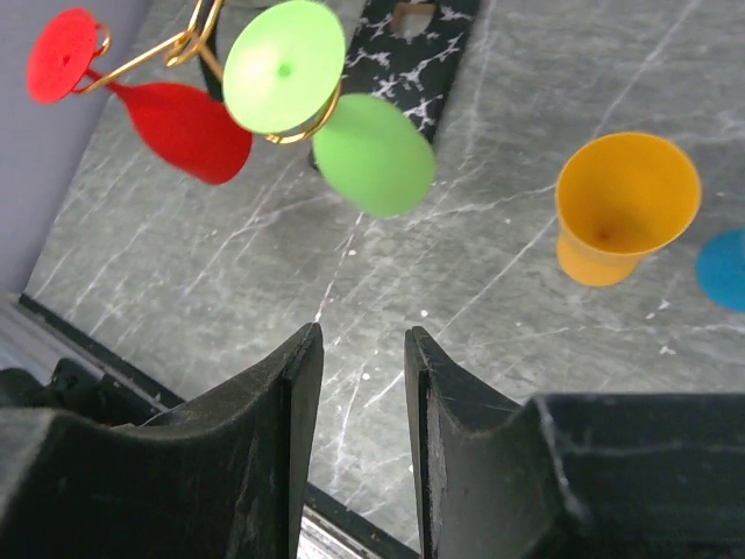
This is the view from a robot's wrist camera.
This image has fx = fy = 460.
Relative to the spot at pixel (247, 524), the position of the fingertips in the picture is higher.
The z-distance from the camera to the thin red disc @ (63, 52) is 33.1 centimetres.
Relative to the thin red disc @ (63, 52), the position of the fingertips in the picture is lower.
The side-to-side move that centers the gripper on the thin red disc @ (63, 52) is 23.0 centimetres to the left.
